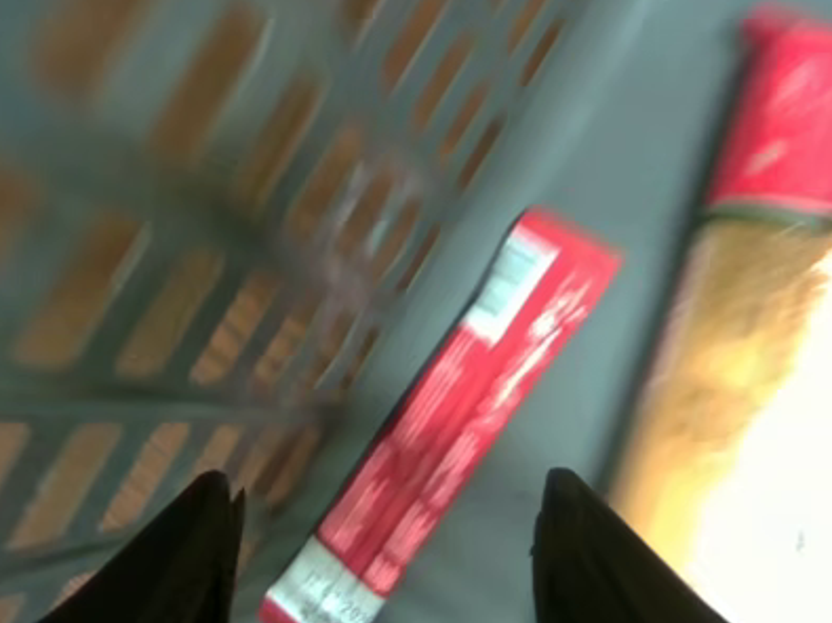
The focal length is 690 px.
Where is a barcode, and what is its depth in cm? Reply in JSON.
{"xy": [525, 259], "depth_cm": 22.1}
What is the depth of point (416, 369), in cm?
22.5
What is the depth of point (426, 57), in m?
0.17
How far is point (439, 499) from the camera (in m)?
0.21
